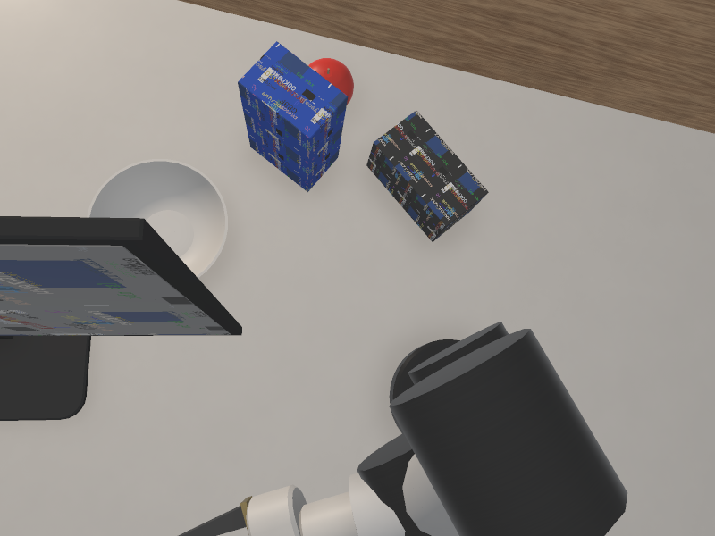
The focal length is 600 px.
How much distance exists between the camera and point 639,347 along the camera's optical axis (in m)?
0.757

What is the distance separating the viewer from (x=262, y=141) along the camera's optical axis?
0.707 metres

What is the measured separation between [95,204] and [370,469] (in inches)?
16.90

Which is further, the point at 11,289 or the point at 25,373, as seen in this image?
the point at 25,373

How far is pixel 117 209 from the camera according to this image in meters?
0.706

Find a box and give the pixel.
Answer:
[424,175]

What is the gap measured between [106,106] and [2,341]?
1.019 ft

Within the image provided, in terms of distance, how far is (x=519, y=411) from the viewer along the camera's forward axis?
13.01 inches

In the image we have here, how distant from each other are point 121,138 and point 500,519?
0.638 meters

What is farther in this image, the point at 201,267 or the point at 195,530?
the point at 201,267

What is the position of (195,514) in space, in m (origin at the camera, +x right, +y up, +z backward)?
(-0.182, -0.276, -0.668)

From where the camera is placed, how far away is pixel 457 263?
2.479 ft

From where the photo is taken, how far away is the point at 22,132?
0.736m

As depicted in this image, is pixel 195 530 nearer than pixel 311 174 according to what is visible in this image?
Yes

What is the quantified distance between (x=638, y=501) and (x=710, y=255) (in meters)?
0.335

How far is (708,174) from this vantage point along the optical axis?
2.676ft

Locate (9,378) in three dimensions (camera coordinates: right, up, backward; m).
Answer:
(-0.391, -0.124, -0.668)

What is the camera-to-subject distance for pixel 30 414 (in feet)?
2.175
